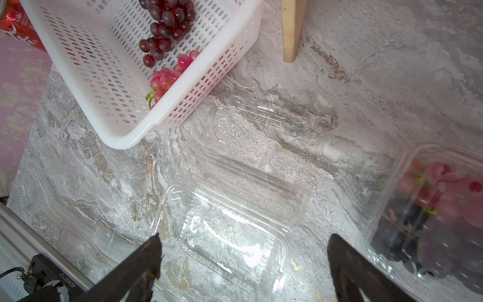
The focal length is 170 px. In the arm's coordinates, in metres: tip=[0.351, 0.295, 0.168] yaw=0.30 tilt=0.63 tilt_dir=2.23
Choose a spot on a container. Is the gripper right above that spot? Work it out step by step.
Container: at (91, 33)
Going straight down, the gripper lands at: (269, 200)
Offset right in the image ≈ -0.310 m
Offset up in the image ≈ 0.267 m
Image right, in the arm's axes = (cos(yaw), sin(yaw)) = (cos(0.30), sin(0.30)) = (0.955, 0.296)
Image up, in the arm's axes = (-sin(yaw), cos(yaw)) = (-0.296, 0.955)
Move = offset right * image right + offset up * image up = -0.310 * (0.955, 0.296) + 0.267 * (-0.296, 0.955) = (-0.375, 0.163) m
Goal = tip + move = (0.351, 0.295) + (-0.375, 0.163) = (-0.024, 0.458) m
Distance to move = sqrt((-0.375)^2 + 0.163^2) = 0.409 m
Lined up (within 0.02 m)? 0.409 >= 0.02, so no
